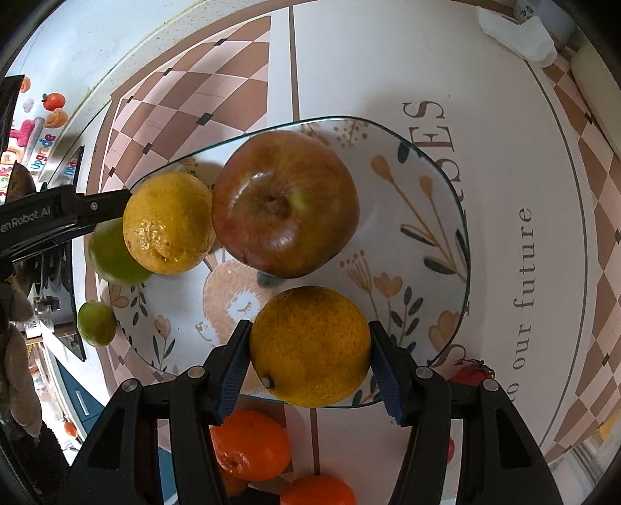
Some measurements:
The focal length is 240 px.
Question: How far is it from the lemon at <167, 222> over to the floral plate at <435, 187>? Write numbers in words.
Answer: thirteen centimetres

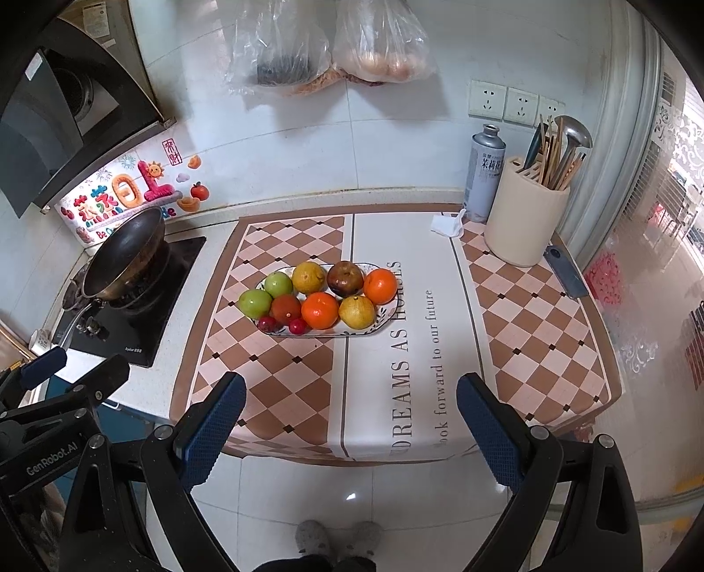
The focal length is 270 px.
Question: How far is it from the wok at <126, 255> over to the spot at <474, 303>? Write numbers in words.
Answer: ninety-one centimetres

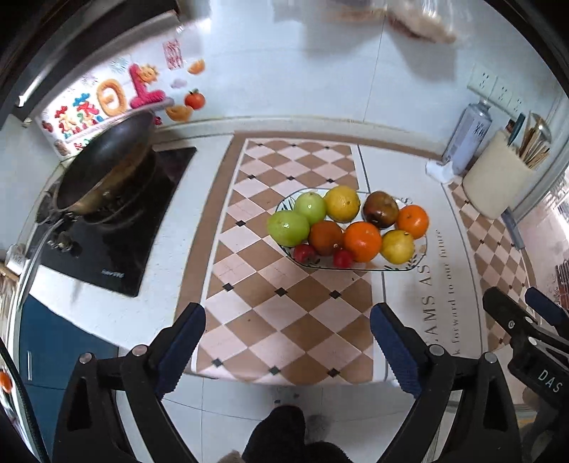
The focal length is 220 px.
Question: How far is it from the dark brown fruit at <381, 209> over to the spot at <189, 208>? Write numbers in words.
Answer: thirty-six centimetres

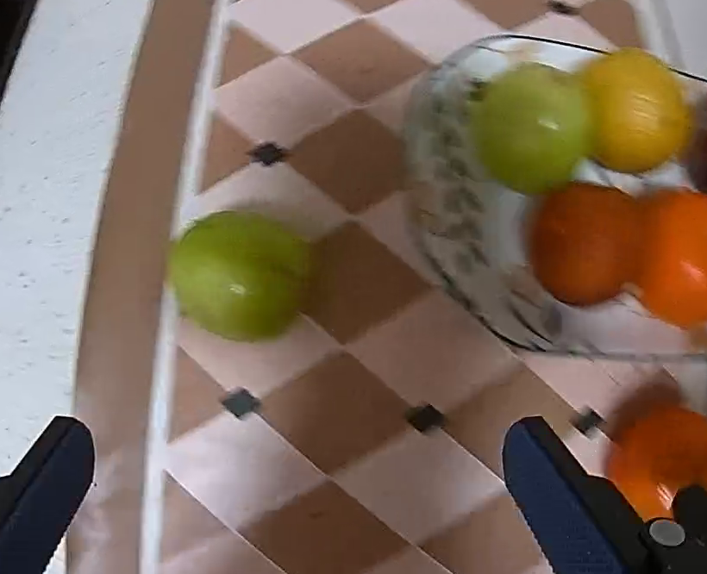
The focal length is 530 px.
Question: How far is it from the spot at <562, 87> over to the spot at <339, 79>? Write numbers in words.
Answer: twelve centimetres

